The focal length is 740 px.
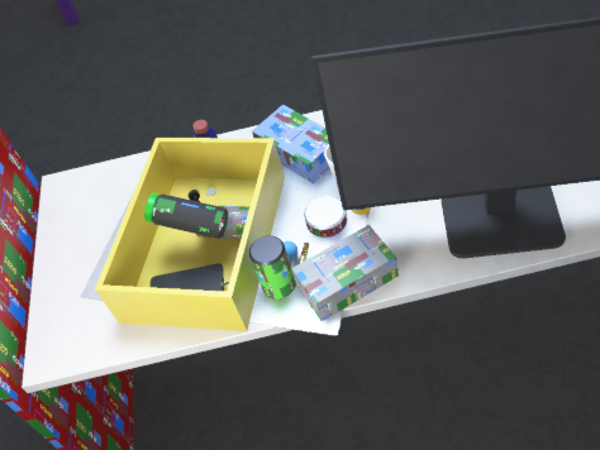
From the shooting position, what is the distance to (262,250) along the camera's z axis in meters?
1.344

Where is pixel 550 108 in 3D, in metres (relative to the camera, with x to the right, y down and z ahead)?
(0.413, -0.193, 1.205)

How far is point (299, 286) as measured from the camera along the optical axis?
1397 millimetres

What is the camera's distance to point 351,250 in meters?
1.380

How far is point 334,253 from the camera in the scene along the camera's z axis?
1383 millimetres

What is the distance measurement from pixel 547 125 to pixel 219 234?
2.077 feet

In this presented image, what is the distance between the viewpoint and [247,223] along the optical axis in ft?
4.568

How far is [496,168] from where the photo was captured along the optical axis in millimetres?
1322

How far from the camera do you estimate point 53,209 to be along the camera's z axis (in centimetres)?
167.4

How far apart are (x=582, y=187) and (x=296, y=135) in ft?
1.964

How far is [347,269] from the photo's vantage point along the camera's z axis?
53.36 inches

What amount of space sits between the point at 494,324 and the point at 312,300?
89.0cm

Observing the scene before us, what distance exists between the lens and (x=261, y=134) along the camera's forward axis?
5.292ft

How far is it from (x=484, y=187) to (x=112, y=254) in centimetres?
70.5

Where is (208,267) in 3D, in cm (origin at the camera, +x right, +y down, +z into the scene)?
(-18.2, 8.4, 148.3)

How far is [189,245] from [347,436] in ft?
2.406

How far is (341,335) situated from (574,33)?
1.230m

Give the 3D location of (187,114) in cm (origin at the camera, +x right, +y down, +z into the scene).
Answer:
(-42.3, -41.9, 280.4)
